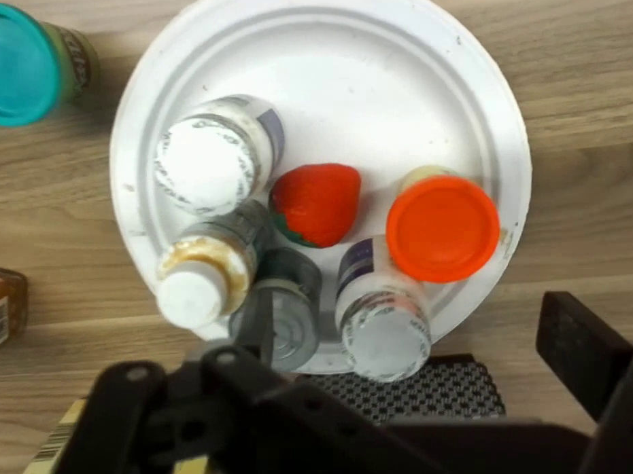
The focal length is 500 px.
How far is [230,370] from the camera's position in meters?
0.110

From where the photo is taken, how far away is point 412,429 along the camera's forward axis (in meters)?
0.096

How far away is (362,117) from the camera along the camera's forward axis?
26.3 cm

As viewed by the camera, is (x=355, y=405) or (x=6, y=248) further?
(x=6, y=248)

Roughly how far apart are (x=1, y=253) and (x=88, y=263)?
0.179 feet

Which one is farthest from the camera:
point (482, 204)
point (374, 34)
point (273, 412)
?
point (374, 34)

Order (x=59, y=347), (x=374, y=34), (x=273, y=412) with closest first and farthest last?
(x=273, y=412) → (x=374, y=34) → (x=59, y=347)

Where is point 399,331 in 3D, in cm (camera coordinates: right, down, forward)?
(3.5, 4.0, 21.3)

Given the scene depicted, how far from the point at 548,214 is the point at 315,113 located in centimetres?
14.0

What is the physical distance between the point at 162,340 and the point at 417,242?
7.33 inches

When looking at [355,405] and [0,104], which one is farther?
[355,405]

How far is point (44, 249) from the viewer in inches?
11.96

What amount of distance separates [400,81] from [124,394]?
20.6cm

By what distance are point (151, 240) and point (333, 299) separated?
0.110 m

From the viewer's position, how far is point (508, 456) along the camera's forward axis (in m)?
0.087

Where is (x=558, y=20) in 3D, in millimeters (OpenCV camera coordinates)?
(118, -106, 244)

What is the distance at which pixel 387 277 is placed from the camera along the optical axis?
0.230 m

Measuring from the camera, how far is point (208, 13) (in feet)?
0.763

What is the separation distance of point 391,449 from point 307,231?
171 millimetres

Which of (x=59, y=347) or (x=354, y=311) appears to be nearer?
(x=354, y=311)

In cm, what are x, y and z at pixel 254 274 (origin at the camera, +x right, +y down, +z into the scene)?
(-2.9, 1.8, 23.4)

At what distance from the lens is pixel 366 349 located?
8.54 inches

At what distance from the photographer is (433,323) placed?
0.942 feet
